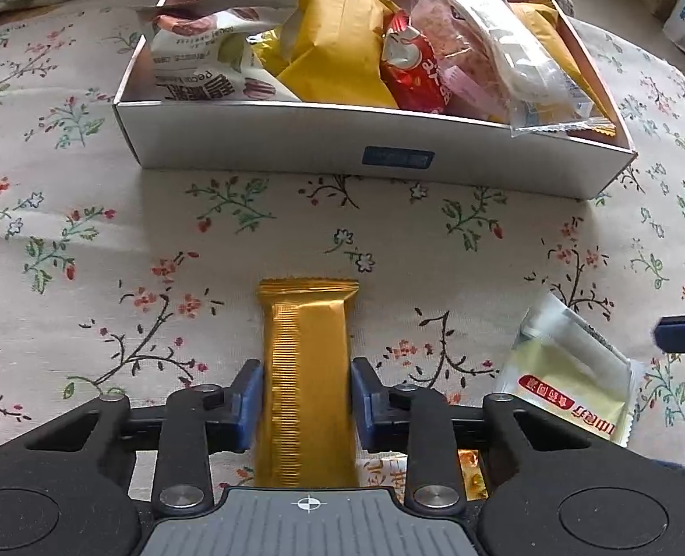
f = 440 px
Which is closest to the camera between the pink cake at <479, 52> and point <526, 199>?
The pink cake at <479, 52>
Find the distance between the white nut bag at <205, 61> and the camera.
6.0 inches
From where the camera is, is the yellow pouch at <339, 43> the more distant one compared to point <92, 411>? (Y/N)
Y
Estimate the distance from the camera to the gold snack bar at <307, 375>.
5.6 inches
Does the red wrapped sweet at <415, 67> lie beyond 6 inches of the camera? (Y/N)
Y
